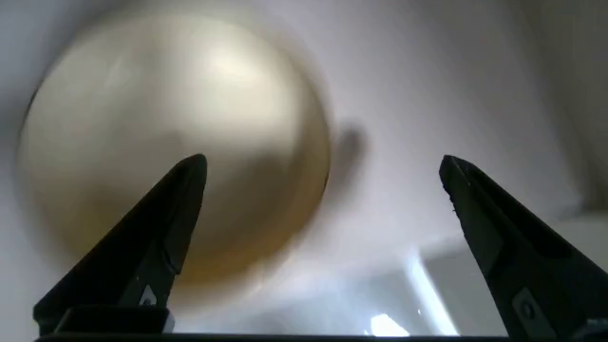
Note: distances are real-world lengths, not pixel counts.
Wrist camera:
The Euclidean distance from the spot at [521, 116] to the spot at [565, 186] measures two inches.
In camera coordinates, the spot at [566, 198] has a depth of eight inches.
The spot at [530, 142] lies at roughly eight inches from the camera.
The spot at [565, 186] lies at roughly eight inches from the camera.
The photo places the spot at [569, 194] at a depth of eight inches.
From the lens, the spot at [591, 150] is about eight inches away.
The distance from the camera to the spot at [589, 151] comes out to eight inches.
